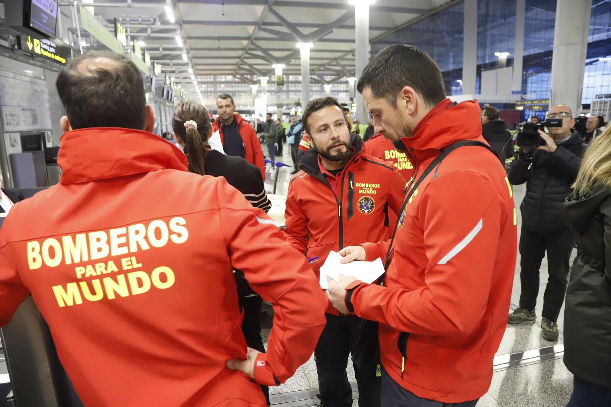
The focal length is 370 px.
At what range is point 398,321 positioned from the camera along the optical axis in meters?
1.14

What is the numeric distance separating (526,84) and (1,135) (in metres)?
27.4

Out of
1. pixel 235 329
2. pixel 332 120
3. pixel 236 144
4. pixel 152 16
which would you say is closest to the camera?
pixel 235 329

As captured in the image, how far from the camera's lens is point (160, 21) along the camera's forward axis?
1511 cm

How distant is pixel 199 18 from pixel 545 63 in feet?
66.2

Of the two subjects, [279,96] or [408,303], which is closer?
[408,303]

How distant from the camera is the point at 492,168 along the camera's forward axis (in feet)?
3.65

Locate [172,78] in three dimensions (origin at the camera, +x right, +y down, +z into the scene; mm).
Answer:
(-9901, -9320, 27656)

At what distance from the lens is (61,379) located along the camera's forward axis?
1.75 m

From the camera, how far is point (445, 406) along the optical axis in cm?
122

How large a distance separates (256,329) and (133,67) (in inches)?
72.2

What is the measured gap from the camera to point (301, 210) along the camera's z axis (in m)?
2.28

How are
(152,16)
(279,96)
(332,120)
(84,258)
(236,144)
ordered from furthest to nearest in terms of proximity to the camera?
(279,96)
(152,16)
(236,144)
(332,120)
(84,258)

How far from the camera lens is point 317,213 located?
7.14 ft

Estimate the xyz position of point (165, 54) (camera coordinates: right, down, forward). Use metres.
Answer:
(-7.53, -8.05, 19.97)

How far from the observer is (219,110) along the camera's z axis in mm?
4973

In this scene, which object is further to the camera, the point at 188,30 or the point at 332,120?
the point at 188,30

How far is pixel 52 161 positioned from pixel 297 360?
6462 millimetres

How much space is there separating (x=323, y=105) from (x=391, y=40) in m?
27.0

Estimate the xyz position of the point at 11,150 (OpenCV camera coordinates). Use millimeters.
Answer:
(-4459, -812, 5629)

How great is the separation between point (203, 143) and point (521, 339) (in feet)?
10.0

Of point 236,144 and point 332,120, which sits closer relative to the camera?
point 332,120

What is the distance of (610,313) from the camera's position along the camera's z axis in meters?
1.43
